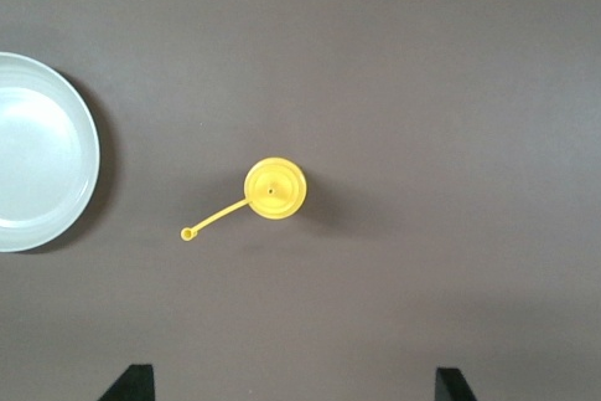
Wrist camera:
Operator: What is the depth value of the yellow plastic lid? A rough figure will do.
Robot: 36 cm
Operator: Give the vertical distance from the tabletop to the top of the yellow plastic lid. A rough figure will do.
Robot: 15 cm
